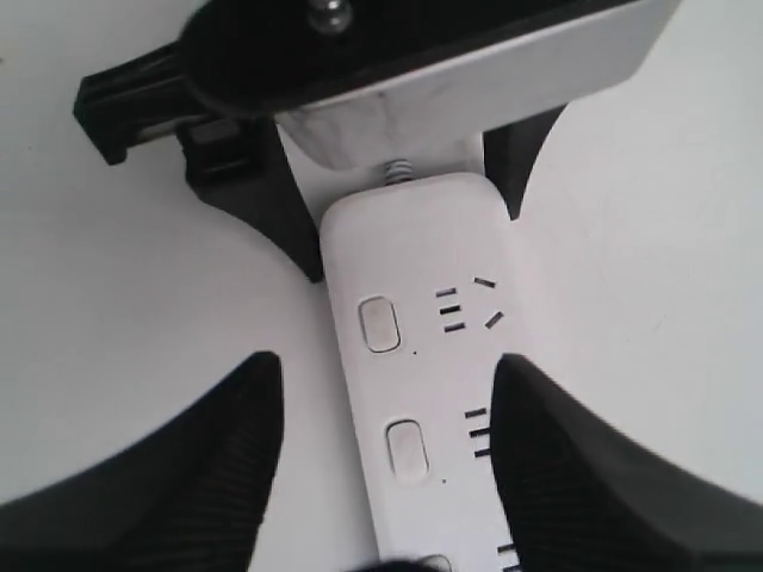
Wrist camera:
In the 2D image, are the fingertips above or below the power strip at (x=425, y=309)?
The fingertips appear below the power strip at (x=425, y=309) in the 2D image.
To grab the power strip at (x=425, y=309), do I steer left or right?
My answer: right.
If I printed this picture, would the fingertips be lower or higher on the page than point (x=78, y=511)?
In the picture, the fingertips appear higher than point (x=78, y=511).
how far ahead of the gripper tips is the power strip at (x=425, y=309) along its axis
3.3 in along the approach axis.
